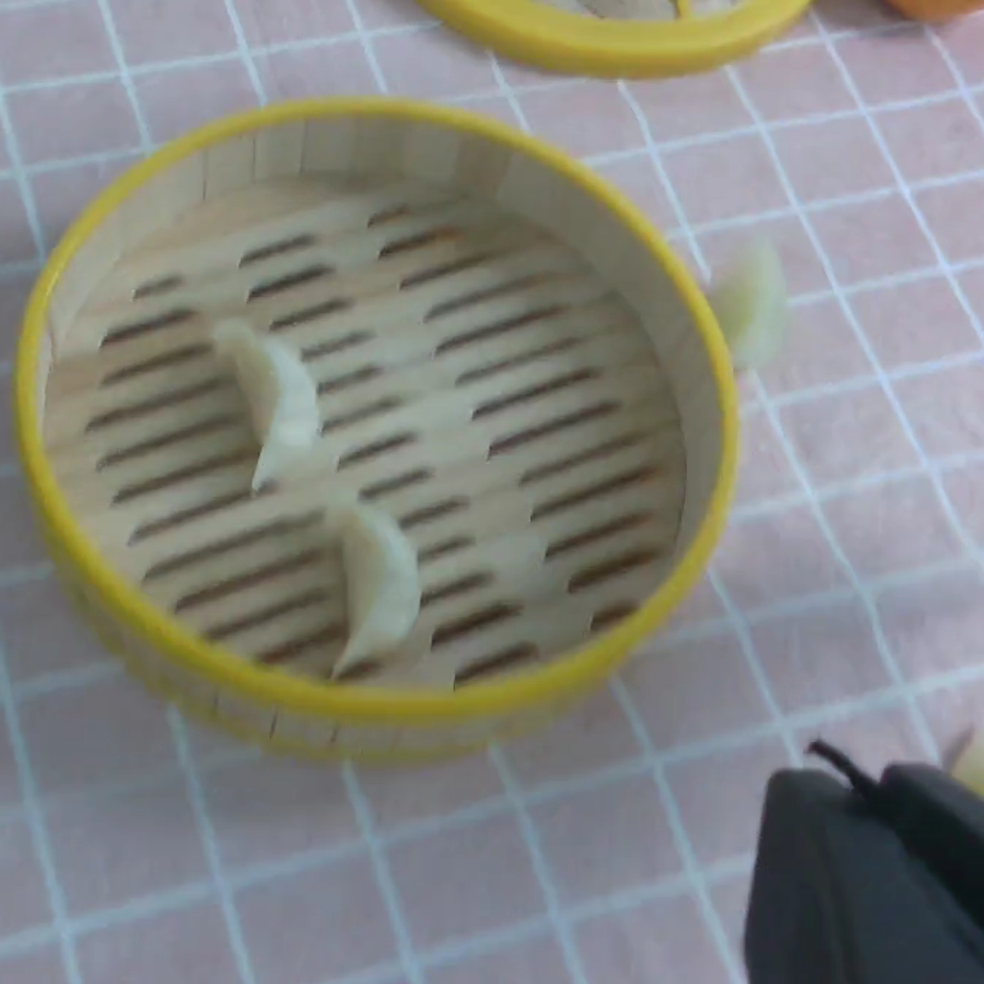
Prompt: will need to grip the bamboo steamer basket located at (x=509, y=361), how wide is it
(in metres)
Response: Roughly 0.215 m

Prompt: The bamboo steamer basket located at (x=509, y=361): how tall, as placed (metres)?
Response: Roughly 0.062 m

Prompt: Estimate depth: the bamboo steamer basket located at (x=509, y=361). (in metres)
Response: Roughly 0.440 m

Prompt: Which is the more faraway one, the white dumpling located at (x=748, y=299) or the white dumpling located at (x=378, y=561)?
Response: The white dumpling located at (x=748, y=299)

